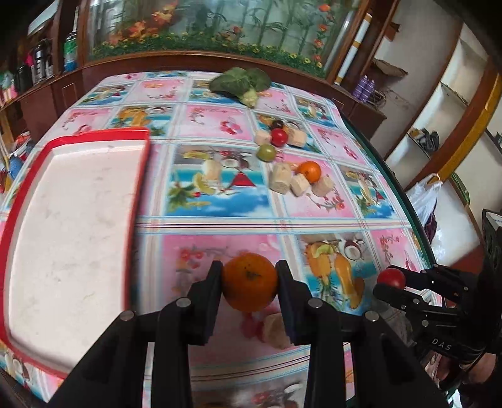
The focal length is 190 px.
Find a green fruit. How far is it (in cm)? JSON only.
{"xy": [267, 152], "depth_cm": 26.5}
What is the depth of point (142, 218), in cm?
18.2
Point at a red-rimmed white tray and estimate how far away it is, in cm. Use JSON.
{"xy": [135, 188], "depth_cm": 16.3}
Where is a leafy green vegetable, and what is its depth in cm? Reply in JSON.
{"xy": [242, 82], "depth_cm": 35.0}
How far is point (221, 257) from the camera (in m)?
0.182
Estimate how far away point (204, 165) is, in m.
0.246
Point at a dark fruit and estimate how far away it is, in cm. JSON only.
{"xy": [278, 125], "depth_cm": 32.7}
